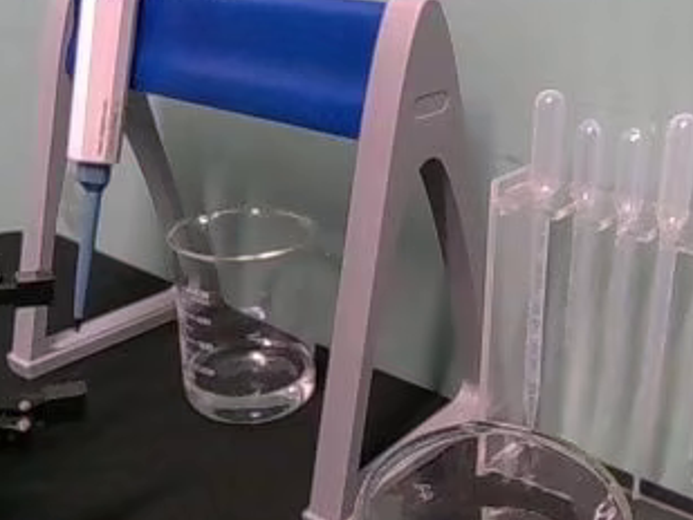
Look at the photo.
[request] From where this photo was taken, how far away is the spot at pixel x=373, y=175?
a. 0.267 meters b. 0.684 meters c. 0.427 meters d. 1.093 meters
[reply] c. 0.427 meters
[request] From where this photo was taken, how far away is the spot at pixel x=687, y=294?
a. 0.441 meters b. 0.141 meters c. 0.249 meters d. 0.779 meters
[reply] a. 0.441 meters
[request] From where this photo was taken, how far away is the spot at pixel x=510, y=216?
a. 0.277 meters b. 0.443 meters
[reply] b. 0.443 meters
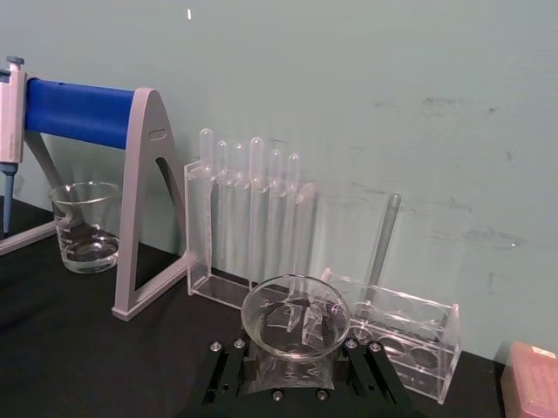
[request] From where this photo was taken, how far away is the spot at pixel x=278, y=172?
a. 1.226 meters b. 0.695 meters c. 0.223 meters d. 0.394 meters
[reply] d. 0.394 meters
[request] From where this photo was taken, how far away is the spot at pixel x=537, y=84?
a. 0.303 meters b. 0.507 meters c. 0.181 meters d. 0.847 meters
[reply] a. 0.303 meters
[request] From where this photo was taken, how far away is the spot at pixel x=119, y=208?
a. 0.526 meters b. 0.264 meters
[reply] a. 0.526 meters
